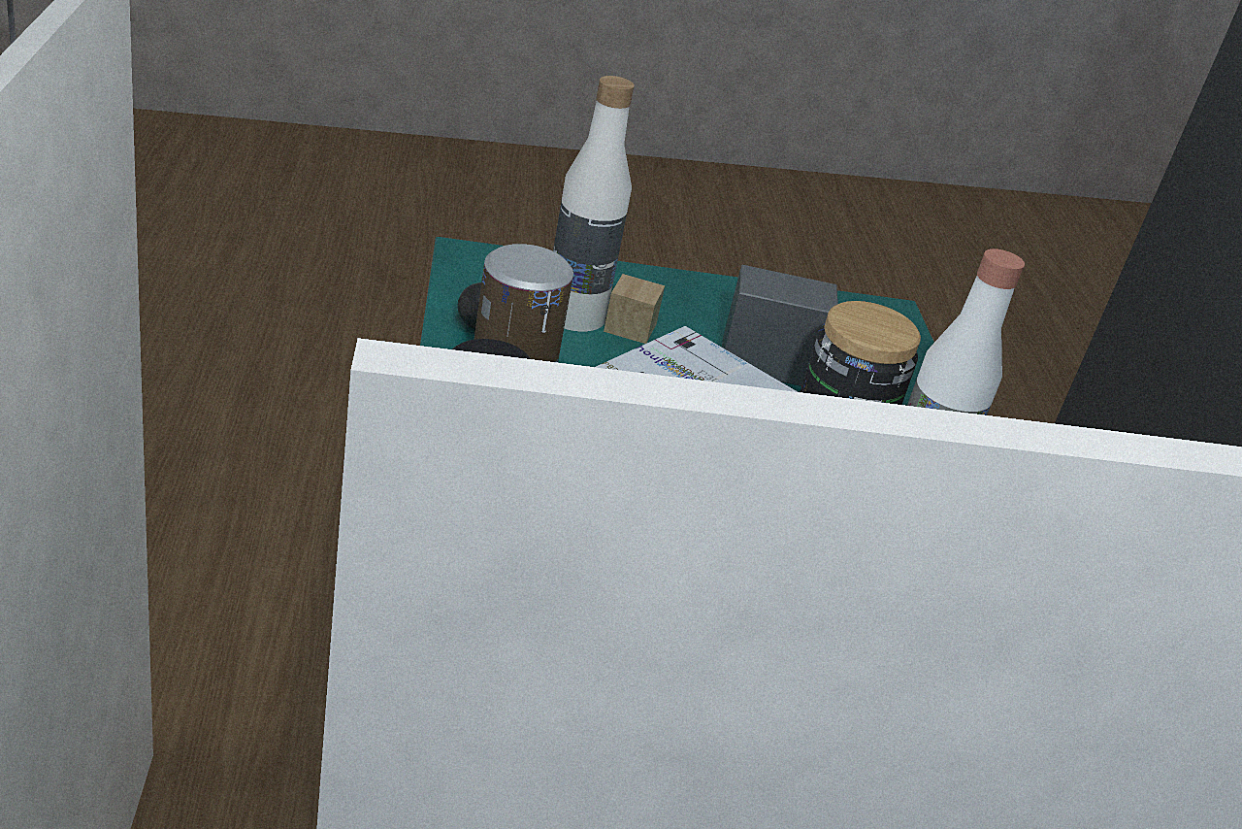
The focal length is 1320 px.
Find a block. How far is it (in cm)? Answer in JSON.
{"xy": [777, 321], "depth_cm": 118.2}
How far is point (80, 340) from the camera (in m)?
1.164
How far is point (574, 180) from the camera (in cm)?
115.5
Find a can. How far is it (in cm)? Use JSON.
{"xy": [525, 299], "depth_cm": 106.4}
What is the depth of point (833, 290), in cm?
120.6
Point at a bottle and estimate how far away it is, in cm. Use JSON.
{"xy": [596, 207], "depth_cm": 115.6}
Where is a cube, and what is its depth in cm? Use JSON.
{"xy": [634, 309], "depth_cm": 121.4}
